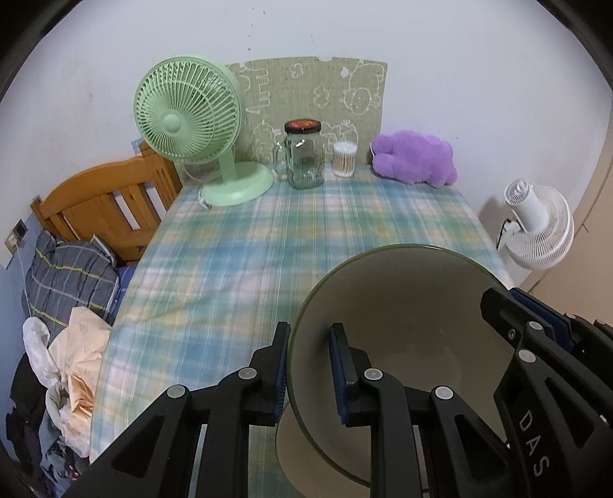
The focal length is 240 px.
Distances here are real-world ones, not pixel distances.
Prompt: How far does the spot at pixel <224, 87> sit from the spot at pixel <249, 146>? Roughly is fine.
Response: Around 282 mm.

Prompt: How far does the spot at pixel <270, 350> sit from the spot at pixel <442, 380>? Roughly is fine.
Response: Around 122 mm.

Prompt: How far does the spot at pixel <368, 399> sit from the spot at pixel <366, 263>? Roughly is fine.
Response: Around 72 mm.

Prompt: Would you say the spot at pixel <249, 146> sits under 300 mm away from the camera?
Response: No.

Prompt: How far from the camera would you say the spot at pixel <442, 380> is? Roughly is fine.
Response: Around 130 mm.

